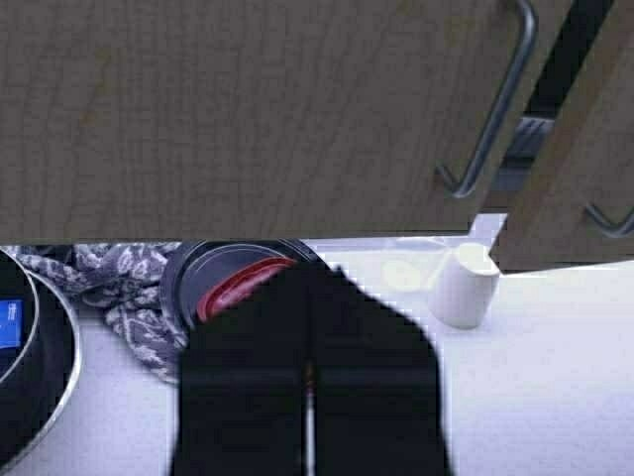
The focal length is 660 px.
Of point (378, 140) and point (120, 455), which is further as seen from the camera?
point (120, 455)

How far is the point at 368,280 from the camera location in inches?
30.53

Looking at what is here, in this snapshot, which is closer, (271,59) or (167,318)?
(271,59)

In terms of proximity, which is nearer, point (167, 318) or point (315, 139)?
point (315, 139)

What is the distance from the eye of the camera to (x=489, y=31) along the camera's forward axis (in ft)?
0.923

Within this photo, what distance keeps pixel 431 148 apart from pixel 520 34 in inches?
2.52

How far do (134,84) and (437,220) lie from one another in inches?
6.76

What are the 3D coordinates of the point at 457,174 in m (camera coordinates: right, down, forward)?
(0.069, -0.043, 0.327)

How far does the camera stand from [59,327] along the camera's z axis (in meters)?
0.589

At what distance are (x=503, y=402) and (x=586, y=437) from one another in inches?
3.39

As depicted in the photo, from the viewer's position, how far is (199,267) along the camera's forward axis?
2.214 ft

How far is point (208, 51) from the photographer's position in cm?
25.1

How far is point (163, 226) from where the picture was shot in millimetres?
307

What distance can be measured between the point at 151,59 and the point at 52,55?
3.5 centimetres

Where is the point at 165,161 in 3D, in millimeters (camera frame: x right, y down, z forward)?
(-64, -42, 280)

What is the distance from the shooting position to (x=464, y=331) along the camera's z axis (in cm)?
73.9

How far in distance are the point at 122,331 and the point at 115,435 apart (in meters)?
0.106

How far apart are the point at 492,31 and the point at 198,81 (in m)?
0.127

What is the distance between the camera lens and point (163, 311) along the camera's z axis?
2.088ft

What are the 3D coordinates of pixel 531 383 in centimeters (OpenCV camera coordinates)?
(22.6, 13.0, 70.0)

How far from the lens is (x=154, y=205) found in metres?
0.297
